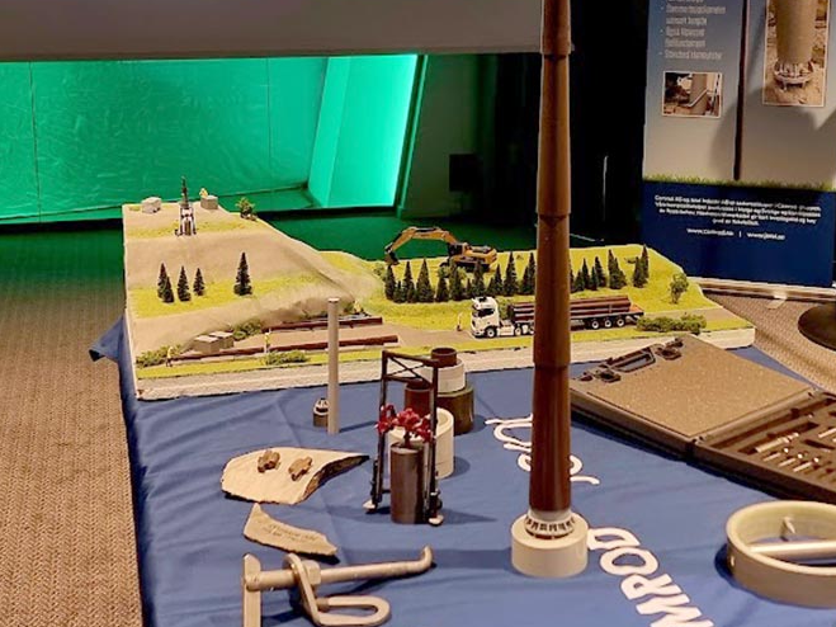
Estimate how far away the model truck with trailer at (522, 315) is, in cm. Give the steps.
Endpoints: (470, 317), (642, 313)
Actual span ~ 35.5 cm
Span in the image = sqrt((642 - 470)**2 + (317 - 313)**2) = 172 px
Focal length ~ 1220 px
Distance from the camera = focal length * actual span / span in the image = 1220 * 35.5 / 172 = 251.8 cm
